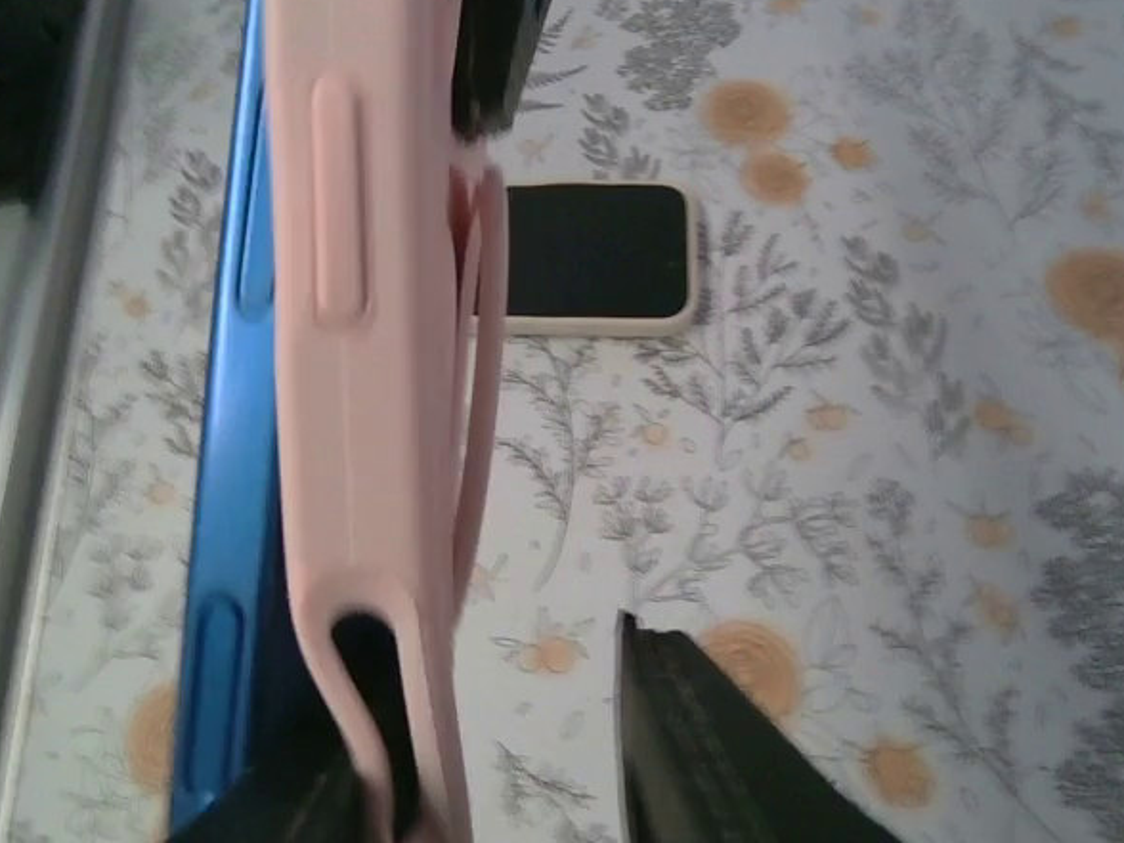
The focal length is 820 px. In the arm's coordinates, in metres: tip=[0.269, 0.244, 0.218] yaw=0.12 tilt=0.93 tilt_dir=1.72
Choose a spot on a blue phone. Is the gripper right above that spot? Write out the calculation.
Blue phone: at (243, 660)
Going straight down, the gripper lands at: (530, 683)
Gap right in the picture ≈ -0.022 m
Gap up in the picture ≈ -0.002 m
Picture right, in the arm's axes = (cos(yaw), sin(yaw)) = (cos(0.12), sin(0.12)) = (0.993, 0.120)
Picture up, in the arm's axes = (-sin(yaw), cos(yaw)) = (-0.120, 0.993)
Move = gap right · picture right + gap up · picture up = -0.022 · (0.993, 0.120) + (-0.002) · (-0.120, 0.993) = (-0.022, -0.005) m
Goal = tip + move = (0.269, 0.244) + (-0.022, -0.005) = (0.247, 0.239) m
Length of the move = √((-0.022)² + (-0.005)²) = 0.023 m
Lined up (within 0.02 m)? 0.023 ≥ 0.02, so no
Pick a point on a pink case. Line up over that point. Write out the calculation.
Pink case: at (389, 192)
Going straight down, the gripper lands at: (530, 683)
Gap right in the picture ≈ -0.006 m
Gap up in the picture ≈ 0.023 m
Picture right, in the arm's axes = (cos(yaw), sin(yaw)) = (cos(0.12), sin(0.12)) = (0.993, 0.120)
Picture up, in the arm's axes = (-sin(yaw), cos(yaw)) = (-0.120, 0.993)
Move = gap right · picture right + gap up · picture up = -0.006 · (0.993, 0.120) + 0.023 · (-0.120, 0.993) = (-0.009, 0.022) m
Goal = tip + move = (0.269, 0.244) + (-0.009, 0.022) = (0.260, 0.266) m
Length of the move = √((-0.009)² + 0.022²) = 0.024 m
Lined up to begin with (within 0.02 m)? 0.024 ≥ 0.02, so no
